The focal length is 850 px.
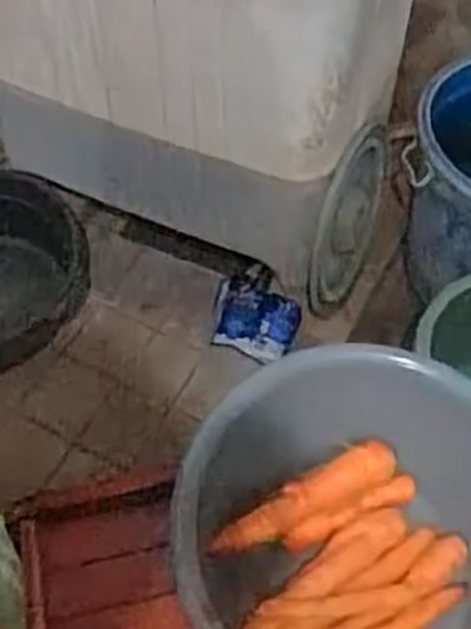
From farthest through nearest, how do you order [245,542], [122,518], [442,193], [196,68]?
[442,193]
[196,68]
[122,518]
[245,542]

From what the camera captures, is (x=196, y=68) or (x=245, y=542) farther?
(x=196, y=68)

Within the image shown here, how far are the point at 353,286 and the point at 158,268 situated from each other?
0.405m

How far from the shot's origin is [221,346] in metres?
1.641

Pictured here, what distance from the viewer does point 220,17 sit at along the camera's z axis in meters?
1.127

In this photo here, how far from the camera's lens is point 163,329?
5.574 ft

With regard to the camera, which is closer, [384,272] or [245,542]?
[245,542]

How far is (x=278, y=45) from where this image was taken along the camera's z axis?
1170 mm

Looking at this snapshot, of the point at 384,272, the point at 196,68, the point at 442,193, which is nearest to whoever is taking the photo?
the point at 196,68

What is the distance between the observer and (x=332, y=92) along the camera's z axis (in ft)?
4.115

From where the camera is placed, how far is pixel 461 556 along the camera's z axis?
0.813m

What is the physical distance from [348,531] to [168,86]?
0.747 metres

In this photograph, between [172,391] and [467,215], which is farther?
[172,391]

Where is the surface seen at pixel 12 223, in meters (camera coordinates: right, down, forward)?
(-0.453, -0.187, 1.734)

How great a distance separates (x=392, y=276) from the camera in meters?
1.647

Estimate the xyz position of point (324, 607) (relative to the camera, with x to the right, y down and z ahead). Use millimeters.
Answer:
(71, 226, 715)

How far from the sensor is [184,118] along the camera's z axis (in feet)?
4.366

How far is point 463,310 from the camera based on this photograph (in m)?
1.459

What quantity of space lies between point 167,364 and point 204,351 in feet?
0.246

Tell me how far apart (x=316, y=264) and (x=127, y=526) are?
835 mm

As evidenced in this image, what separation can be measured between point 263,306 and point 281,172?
0.314 meters

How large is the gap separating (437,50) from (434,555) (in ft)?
4.880

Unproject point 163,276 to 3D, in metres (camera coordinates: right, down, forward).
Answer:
(-0.146, -0.080, 1.738)
